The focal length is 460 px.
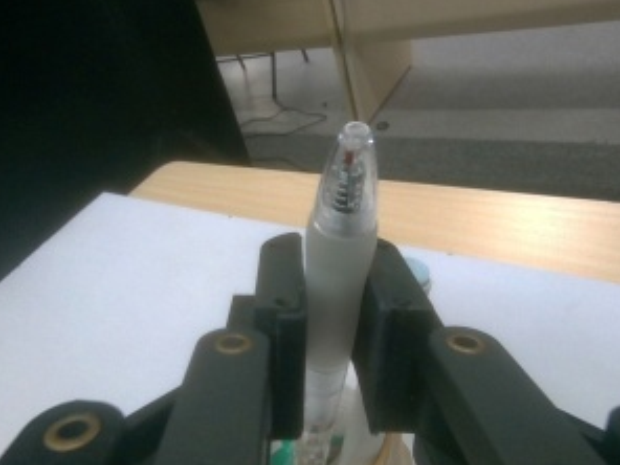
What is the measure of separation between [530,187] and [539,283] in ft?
3.963

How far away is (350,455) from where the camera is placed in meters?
0.146

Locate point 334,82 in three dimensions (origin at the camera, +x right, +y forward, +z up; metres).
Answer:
(0.113, 2.211, 0.721)

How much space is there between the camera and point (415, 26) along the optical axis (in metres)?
1.533

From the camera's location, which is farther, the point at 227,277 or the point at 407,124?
the point at 407,124

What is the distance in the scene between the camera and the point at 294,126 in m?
2.004

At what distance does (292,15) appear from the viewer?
1623 mm

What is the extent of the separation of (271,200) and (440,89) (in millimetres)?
1711

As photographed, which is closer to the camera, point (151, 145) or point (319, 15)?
point (151, 145)

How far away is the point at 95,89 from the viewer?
4.009 ft

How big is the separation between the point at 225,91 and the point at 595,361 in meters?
1.224

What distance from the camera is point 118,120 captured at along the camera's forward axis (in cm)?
129.4

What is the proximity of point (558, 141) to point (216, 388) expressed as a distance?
168.2 centimetres

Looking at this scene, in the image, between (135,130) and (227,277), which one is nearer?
(227,277)

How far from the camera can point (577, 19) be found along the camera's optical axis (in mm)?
1364

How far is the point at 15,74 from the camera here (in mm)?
1055

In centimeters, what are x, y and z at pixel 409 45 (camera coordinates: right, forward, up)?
(44.9, 210.5, 85.3)
